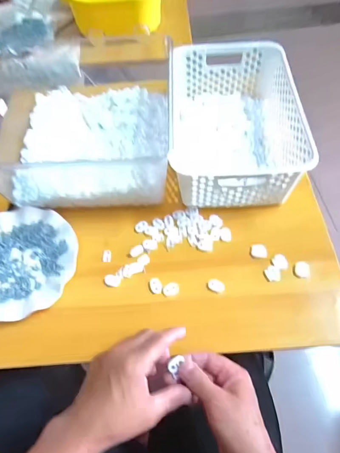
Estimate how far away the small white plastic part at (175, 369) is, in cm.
37.7
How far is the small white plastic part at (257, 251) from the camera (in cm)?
48.8
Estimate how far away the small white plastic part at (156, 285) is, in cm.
47.1
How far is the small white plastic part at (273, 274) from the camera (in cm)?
47.2
